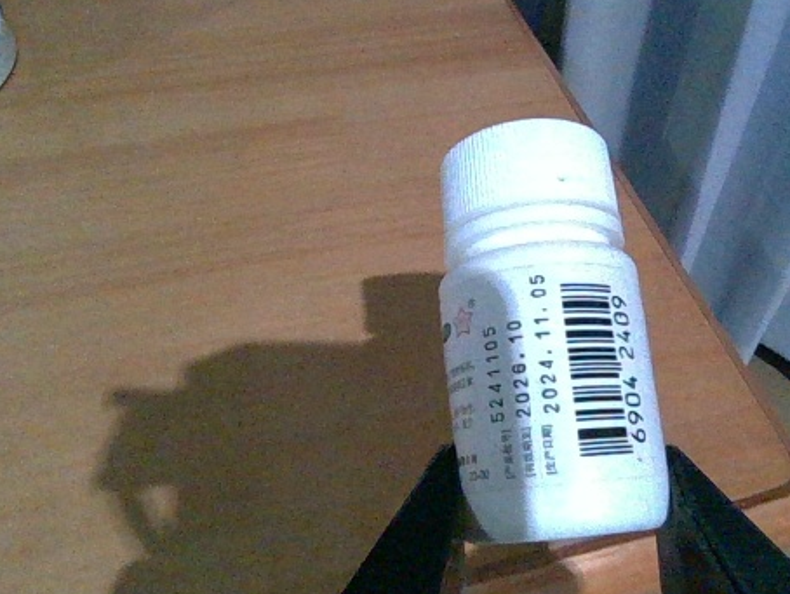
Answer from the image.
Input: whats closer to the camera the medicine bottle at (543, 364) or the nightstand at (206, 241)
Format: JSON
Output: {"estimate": "medicine bottle"}
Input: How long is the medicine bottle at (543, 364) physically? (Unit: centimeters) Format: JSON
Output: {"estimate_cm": 5.6}
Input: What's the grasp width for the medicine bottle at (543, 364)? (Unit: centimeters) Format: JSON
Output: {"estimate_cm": 2.7}
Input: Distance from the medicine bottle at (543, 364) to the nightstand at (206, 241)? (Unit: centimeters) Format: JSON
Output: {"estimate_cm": 16.1}
